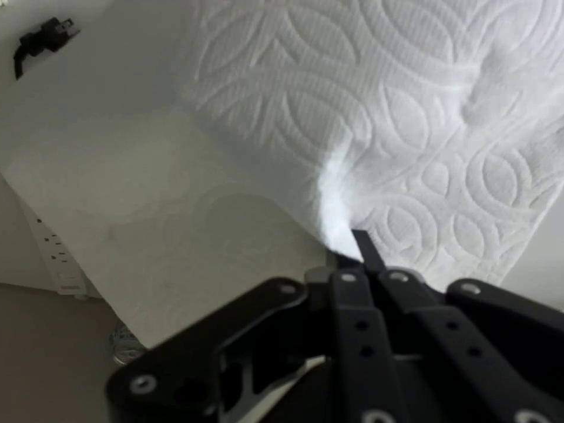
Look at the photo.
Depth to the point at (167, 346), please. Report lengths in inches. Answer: approx. 3.8 inches
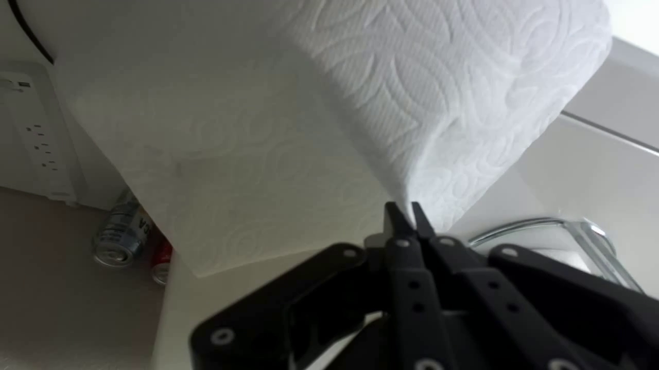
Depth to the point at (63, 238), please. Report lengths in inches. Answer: approx. 21.6 inches
